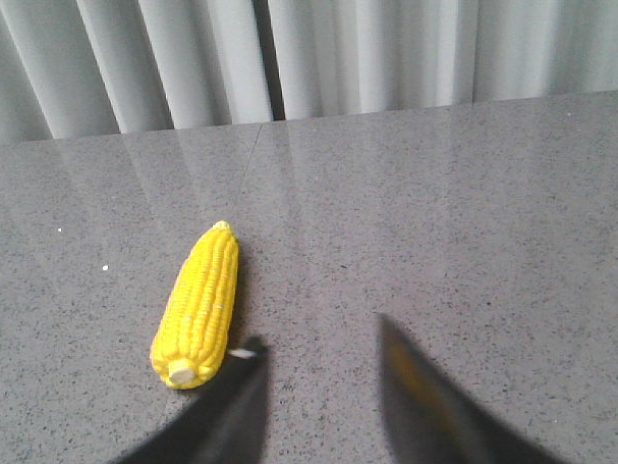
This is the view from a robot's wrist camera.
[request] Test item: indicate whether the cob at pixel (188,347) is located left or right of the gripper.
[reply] left
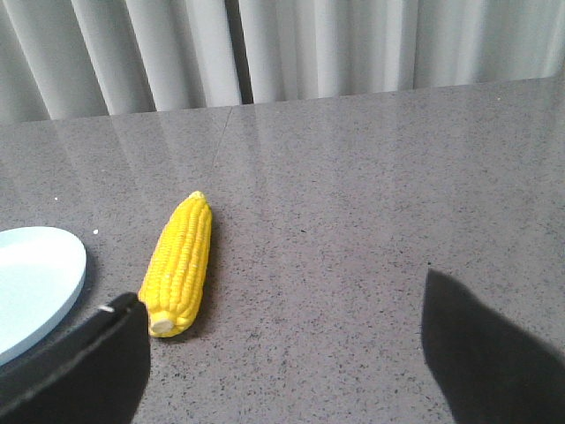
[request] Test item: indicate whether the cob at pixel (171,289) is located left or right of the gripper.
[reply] left
